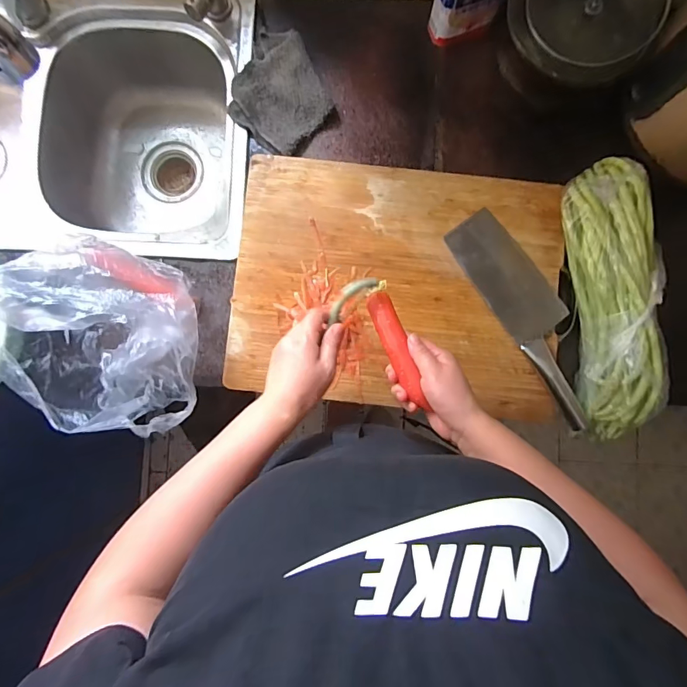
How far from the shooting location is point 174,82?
78.5cm

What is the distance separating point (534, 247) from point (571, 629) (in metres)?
0.49

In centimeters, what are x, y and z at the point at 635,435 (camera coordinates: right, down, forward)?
(91.3, 28.6, 131.7)

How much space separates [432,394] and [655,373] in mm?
305

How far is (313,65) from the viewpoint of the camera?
0.60 metres

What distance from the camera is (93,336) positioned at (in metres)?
0.60

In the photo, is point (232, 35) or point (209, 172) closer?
point (232, 35)

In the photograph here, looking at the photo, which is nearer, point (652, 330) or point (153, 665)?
point (153, 665)

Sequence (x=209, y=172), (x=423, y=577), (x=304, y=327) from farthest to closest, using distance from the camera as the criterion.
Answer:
1. (x=209, y=172)
2. (x=304, y=327)
3. (x=423, y=577)

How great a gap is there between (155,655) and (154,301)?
1.163 feet

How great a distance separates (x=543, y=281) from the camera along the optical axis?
0.57 metres

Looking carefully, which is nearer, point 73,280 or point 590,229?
point 73,280

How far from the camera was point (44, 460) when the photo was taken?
0.78 m

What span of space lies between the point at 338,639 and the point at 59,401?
49.9cm

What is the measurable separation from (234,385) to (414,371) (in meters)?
0.26

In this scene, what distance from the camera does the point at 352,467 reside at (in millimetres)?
274

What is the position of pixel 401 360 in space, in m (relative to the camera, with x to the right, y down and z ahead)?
(0.062, 0.018, 0.449)

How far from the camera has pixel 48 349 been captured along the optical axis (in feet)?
1.79

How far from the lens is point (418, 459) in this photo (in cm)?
28.7

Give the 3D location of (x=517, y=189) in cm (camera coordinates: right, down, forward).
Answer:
(24.3, -21.4, 58.8)

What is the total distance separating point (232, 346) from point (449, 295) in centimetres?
30.4

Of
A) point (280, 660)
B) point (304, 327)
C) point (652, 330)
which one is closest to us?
point (280, 660)

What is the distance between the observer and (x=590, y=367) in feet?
1.83
